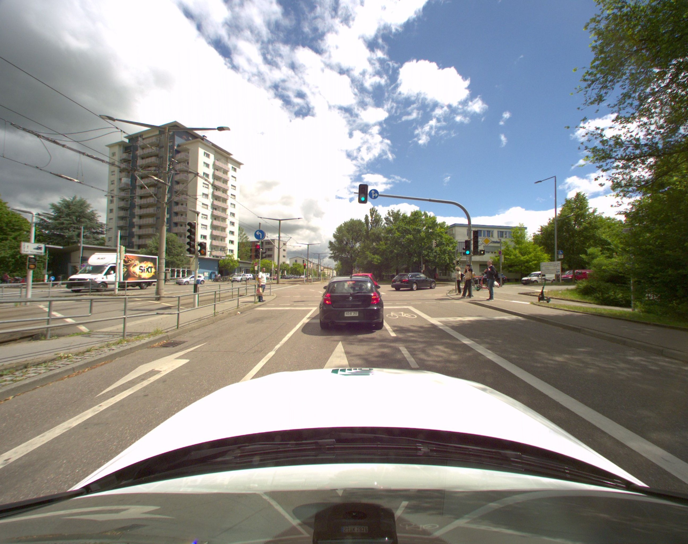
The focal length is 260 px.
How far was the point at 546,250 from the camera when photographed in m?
25.8

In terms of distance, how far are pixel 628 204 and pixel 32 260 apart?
66.4m

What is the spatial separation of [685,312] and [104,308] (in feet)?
64.6

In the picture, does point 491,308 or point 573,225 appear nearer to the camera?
point 491,308

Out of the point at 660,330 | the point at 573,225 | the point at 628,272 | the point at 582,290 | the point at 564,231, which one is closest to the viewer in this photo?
the point at 660,330

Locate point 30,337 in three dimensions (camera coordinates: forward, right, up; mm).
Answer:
(6318, -7820, -1625)

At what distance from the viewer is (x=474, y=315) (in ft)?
28.3

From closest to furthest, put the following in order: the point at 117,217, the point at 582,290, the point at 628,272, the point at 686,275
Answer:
the point at 686,275
the point at 628,272
the point at 582,290
the point at 117,217

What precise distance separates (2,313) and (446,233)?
48046 millimetres

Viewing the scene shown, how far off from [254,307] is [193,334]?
4.95 m

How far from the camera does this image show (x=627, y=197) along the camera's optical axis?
8231mm

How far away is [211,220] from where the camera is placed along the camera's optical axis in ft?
231

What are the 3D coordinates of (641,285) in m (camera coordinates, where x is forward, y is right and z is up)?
(7.95, 9.05, -0.47)

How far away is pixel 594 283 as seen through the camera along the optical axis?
1741 centimetres

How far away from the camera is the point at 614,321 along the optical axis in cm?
683

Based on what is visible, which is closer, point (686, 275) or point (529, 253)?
point (686, 275)

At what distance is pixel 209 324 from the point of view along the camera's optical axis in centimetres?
772

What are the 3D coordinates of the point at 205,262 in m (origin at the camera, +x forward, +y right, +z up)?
(64.85, -36.05, 2.07)

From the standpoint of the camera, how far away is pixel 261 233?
14.5m

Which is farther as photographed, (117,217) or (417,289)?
(117,217)

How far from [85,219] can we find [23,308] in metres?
69.0

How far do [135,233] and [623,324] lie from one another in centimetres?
9268

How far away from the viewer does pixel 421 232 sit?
45.2 metres
